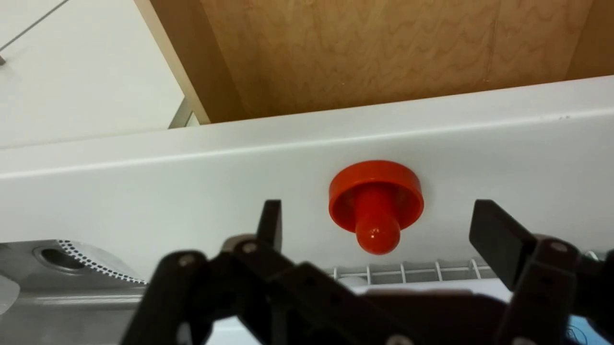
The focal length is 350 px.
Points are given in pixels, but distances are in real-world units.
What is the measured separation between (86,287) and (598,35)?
97.5cm

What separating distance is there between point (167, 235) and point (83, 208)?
0.080 meters

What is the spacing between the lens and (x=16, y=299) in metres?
0.820

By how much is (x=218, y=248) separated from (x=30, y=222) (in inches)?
7.44

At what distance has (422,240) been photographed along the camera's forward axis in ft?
1.123

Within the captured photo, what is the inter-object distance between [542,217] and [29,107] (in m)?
0.557

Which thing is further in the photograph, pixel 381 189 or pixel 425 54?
pixel 425 54

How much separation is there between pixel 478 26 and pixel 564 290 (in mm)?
334

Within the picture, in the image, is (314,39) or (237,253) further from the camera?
(314,39)

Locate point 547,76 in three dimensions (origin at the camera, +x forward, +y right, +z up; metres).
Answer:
(0.387, 0.261, 0.106)

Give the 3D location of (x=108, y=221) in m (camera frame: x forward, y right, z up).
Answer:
(0.347, -0.198, -0.047)

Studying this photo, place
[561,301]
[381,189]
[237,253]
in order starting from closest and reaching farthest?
1. [561,301]
2. [237,253]
3. [381,189]

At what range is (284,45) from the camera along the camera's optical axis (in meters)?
0.378

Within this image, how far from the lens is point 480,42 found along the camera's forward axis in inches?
14.31

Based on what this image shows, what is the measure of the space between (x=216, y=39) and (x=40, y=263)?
0.665 metres

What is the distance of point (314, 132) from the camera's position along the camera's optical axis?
0.881ft

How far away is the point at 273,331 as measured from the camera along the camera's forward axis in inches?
3.93

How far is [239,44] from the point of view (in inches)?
14.99

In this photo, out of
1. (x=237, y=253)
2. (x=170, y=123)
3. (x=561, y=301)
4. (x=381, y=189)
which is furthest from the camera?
(x=170, y=123)

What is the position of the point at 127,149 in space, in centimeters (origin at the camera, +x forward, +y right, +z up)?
(29.9, -15.5, 2.0)

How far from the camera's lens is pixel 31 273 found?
761 millimetres

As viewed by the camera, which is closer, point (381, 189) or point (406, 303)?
point (406, 303)

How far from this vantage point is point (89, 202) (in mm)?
328
